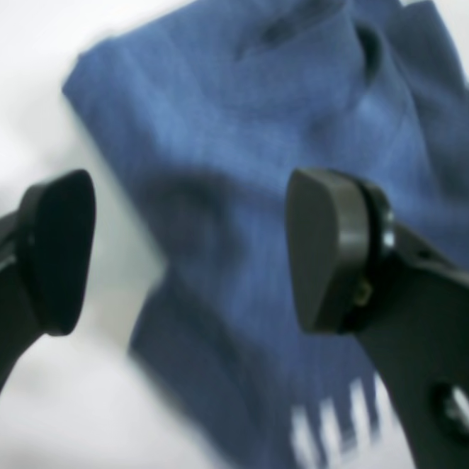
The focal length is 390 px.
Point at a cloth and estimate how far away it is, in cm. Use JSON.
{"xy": [295, 74], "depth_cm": 21.6}
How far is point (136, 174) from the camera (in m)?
0.209
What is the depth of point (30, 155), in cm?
21.8
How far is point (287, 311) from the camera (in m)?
0.196
